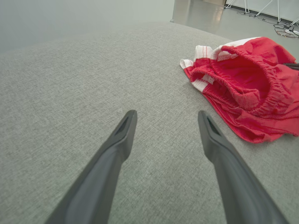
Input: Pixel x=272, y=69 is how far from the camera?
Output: Looks like 0.152 m.
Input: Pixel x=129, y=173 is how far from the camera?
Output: Looks like 0.115 m.
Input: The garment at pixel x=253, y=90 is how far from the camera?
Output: Looks like 0.151 m.
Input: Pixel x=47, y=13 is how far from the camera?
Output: Looks like 0.497 m.
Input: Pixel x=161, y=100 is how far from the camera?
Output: Looks like 0.174 m.
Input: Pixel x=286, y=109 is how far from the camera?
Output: Looks like 0.147 m.
